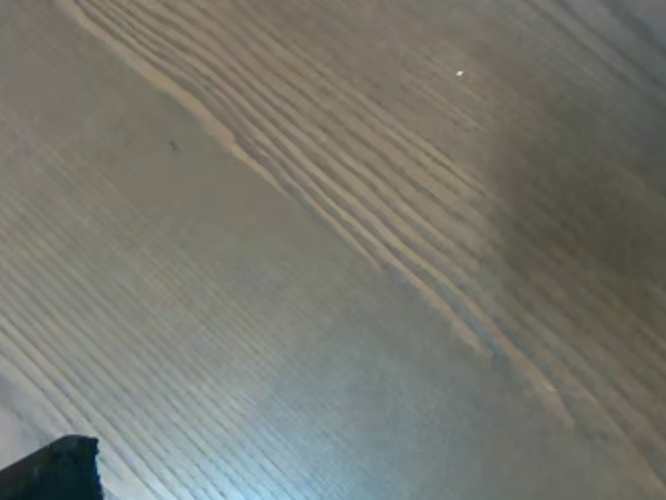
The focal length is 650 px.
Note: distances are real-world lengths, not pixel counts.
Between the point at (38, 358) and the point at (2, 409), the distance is 3.4 cm.
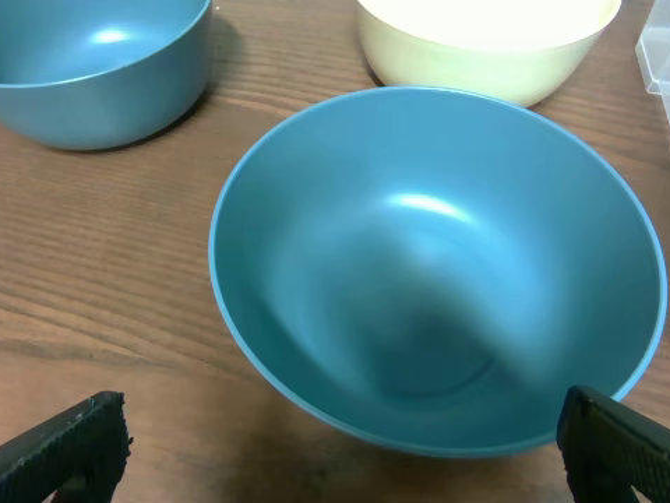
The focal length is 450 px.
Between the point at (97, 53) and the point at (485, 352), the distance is 34.8 cm.
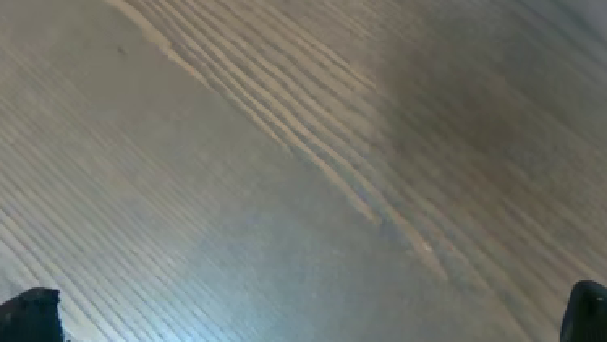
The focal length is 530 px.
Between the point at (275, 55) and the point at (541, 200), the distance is 21.5 cm.
